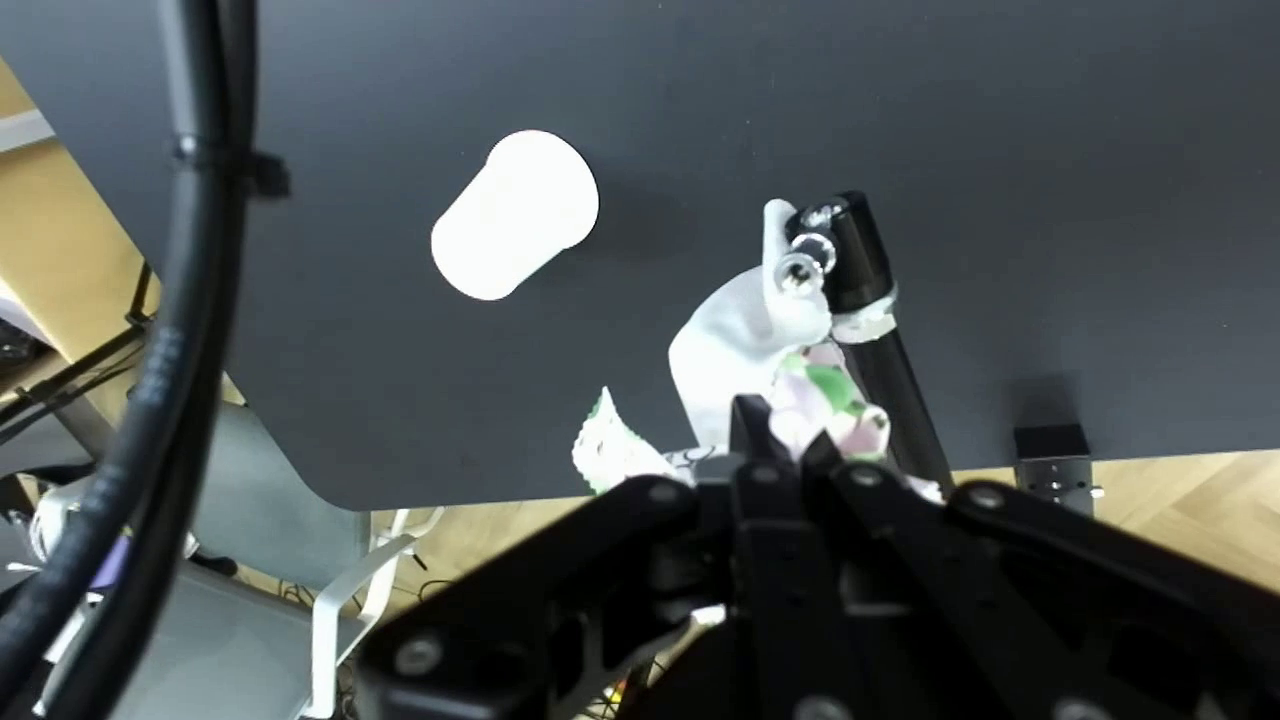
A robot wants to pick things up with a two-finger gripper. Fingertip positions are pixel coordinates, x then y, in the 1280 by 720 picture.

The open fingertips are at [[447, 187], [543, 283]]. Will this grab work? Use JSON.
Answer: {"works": true}

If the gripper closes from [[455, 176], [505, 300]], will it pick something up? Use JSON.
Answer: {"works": true}

